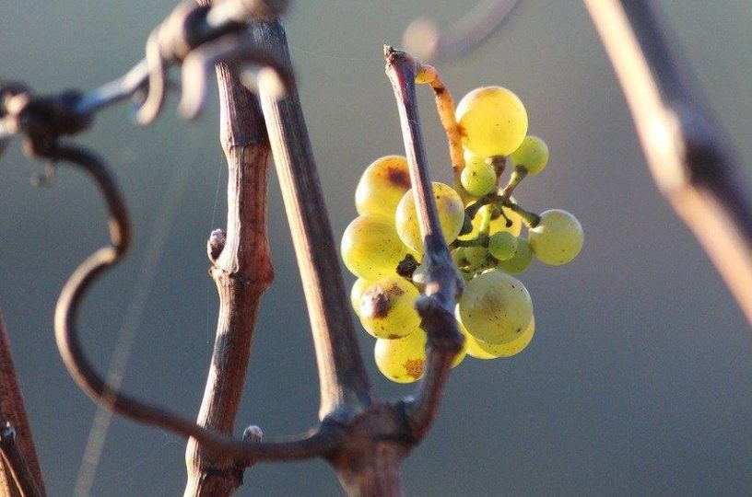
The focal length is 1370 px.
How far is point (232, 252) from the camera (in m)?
0.235
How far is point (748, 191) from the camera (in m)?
0.122
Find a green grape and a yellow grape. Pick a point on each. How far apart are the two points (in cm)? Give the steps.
Green grape: at (495, 307), depth ≈ 24.0 cm
Yellow grape: at (492, 121), depth ≈ 25.6 cm
Offset across the image ≈ 3.4 cm
Depth offset = 25.6 − 24.0 = 1.6 cm
Distance = √(offset across the image² + depth offset²) = √(3.4² + 1.6²) = 3.8 cm
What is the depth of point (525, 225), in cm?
27.2
